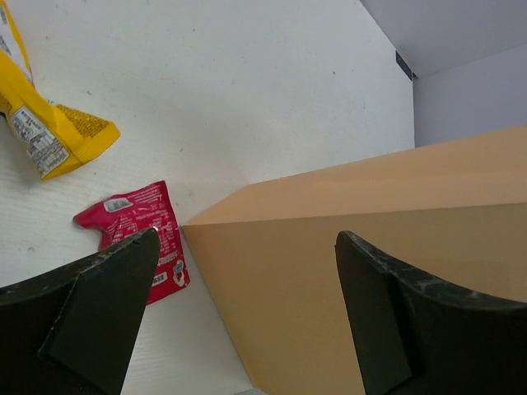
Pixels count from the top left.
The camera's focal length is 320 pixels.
Lateral shift needed to align the end effector with the red packet at <123, 214>?
A) 10.4cm to the left B) 10.4cm to the right
A)
The yellow packet at <62, 137> - right of the hand or not?
A) Yes B) No
B)
What's the approach-axis offset to the yellow packet at <62, 137> from the fingertips?
A) 4.5cm B) 8.4cm
B)
If I'm looking through this camera, how far away is the red packet at <123, 214>?
A) 13.4cm B) 26.4cm
B)
